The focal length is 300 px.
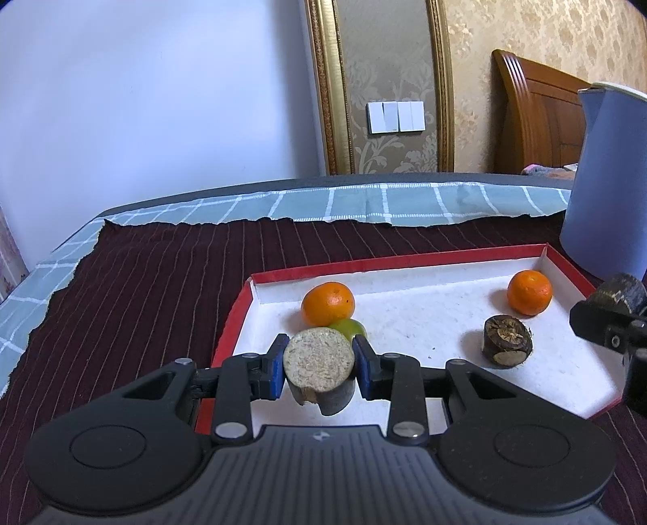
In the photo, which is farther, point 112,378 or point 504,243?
point 504,243

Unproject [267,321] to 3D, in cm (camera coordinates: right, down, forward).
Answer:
(-4.7, 4.7, 26.3)

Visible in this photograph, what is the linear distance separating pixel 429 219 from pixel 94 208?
3.322ft

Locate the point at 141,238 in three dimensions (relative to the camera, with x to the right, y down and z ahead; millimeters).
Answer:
(-311, -51, 462)

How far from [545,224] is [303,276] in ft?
1.21

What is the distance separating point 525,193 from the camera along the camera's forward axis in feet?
1.47

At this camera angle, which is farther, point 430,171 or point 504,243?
point 430,171

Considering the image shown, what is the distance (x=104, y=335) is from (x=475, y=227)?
0.47m

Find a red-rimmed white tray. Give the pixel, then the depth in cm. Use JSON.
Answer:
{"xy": [404, 261], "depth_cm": 27.0}

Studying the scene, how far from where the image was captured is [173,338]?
0.851ft

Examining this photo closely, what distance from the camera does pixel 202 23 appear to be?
0.60 m

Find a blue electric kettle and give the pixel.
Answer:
(607, 182)

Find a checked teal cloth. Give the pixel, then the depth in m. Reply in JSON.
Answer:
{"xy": [364, 204], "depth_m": 0.470}

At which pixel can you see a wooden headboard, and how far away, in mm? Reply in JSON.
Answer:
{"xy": [538, 113], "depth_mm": 749}

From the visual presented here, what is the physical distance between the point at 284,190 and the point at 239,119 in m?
0.38

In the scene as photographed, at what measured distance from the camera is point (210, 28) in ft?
2.01

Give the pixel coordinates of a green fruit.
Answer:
(351, 327)

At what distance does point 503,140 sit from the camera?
856 millimetres

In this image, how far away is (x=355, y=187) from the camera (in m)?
0.52

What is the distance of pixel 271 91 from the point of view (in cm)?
74.7

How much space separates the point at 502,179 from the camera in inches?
20.29

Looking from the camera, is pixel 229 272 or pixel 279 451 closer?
pixel 279 451
